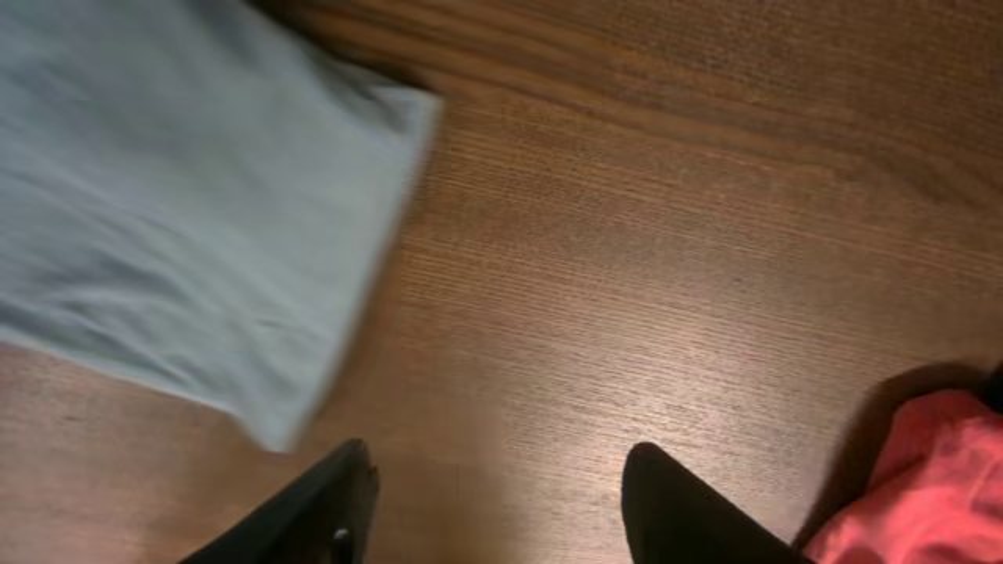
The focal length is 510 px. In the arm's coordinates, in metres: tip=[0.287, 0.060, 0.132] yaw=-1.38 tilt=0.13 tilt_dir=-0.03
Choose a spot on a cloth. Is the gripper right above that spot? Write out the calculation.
Cloth: at (925, 519)
Where the gripper would land: (489, 264)
Offset right in the image ≈ 0.210 m
Offset up in the image ≈ -0.121 m
Image right, in the arm's axes = (cos(yaw), sin(yaw)) = (cos(-1.38), sin(-1.38)) = (0.190, -0.982)
Image up, in the arm's axes = (-sin(yaw), cos(yaw)) = (0.982, 0.190)
Move = offset right × image right + offset up × image up = 0.210 × (0.190, -0.982) + (-0.121) × (0.982, 0.190) = (-0.079, -0.229) m
Target = tip + move = (0.287, 0.060) + (-0.079, -0.229) = (0.208, -0.169) m
Distance to move = √((-0.079)² + (-0.229)²) = 0.242 m
Lined up (within 0.02 m)? 0.242 ≥ 0.02, so no
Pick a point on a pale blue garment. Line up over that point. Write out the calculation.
Pale blue garment: at (213, 151)
Where the gripper would land: (489, 264)
Offset right in the image ≈ -0.117 m
Offset up in the image ≈ 0.050 m
Image right, in the arm's axes = (cos(yaw), sin(yaw)) = (cos(-1.38), sin(-1.38)) = (0.190, -0.982)
Image up, in the arm's axes = (-sin(yaw), cos(yaw)) = (0.982, 0.190)
Move = offset right × image right + offset up × image up = -0.117 × (0.190, -0.982) + 0.050 × (0.982, 0.190) = (0.027, 0.124) m
Target = tip + move = (0.287, 0.060) + (0.027, 0.124) = (0.314, 0.184) m
Distance to move = √(0.027² + 0.124²) = 0.127 m
Lined up already (within 0.02 m)? 0.127 ≥ 0.02, so no
